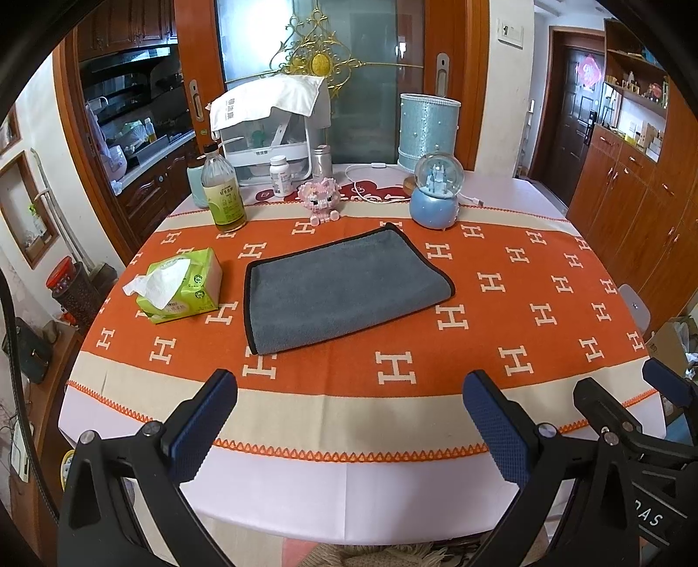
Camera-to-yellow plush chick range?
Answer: I don't see a yellow plush chick.
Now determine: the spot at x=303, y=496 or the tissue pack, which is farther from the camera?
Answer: The tissue pack.
